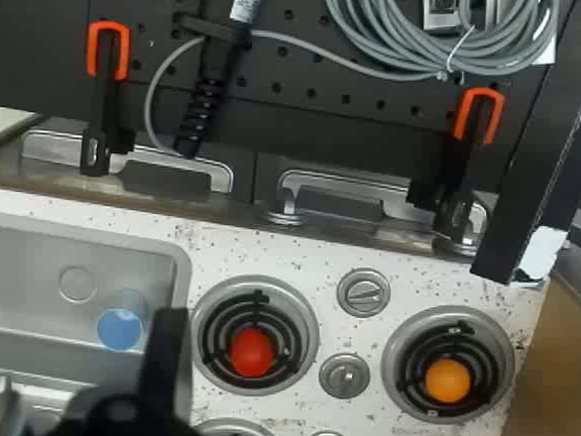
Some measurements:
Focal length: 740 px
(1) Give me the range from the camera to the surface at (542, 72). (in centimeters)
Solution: 57.1 cm
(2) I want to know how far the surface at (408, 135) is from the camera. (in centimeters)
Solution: 57.5 cm
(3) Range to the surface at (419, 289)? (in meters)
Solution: 0.753 m
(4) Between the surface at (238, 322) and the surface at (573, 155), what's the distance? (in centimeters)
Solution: 35.4 cm
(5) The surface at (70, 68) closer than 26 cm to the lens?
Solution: no
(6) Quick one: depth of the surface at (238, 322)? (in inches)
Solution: 29.3 in
